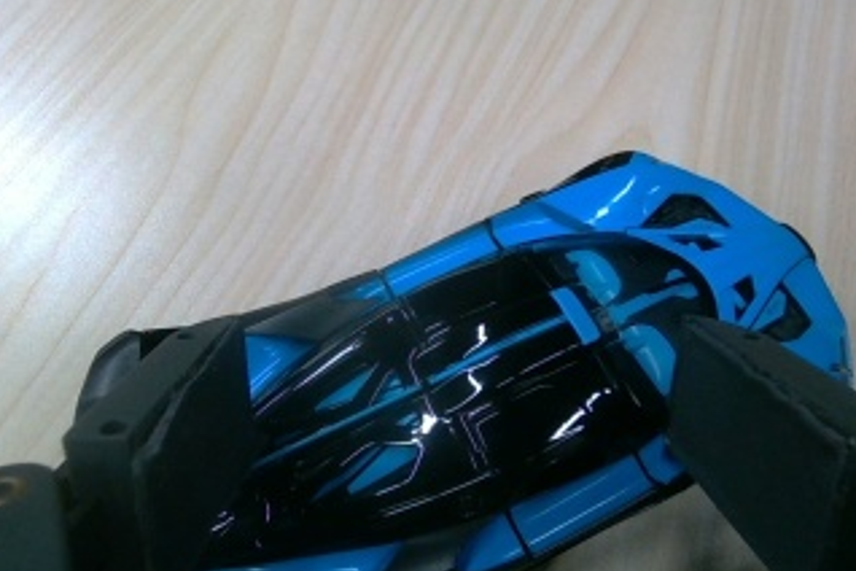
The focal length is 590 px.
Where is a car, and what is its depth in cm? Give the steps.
Pixel: (461, 378)
Edges: (418, 253), (547, 555)
Size in pixels = sqrt((547 - 418)**2 + (555 - 253)**2) = 328 px
Actual size ~ 6.1 cm
Depth = focal length * actual size / size in pixels = 590 * 6.1 / 328 = 11.0 cm
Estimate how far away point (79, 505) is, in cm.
6.2
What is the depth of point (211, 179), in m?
0.17
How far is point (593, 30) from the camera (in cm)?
18.5
